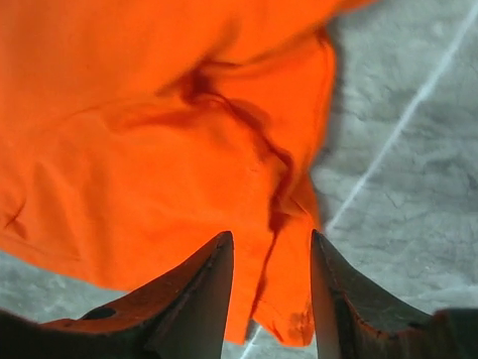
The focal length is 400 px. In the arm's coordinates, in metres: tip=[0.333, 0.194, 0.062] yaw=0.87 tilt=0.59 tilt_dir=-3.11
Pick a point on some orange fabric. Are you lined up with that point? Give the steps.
Orange fabric: at (142, 92)
Where the gripper would land: (312, 193)
Offset right in the image ≈ -0.074 m
Offset up in the image ≈ 0.045 m
Image right, in the arm's axes = (cos(yaw), sin(yaw)) = (cos(0.87), sin(0.87)) = (0.645, 0.764)
Image up, in the arm's axes = (-sin(yaw), cos(yaw)) = (-0.764, 0.645)
Move = offset right × image right + offset up × image up = -0.074 × (0.645, 0.764) + 0.045 × (-0.764, 0.645) = (-0.082, -0.028) m
Goal = tip + move = (0.333, 0.194) + (-0.082, -0.028) = (0.251, 0.166) m
Distance to move = √((-0.082)² + (-0.028)²) = 0.087 m
Lined up (within 0.02 m)? 0.087 ≥ 0.02, so no
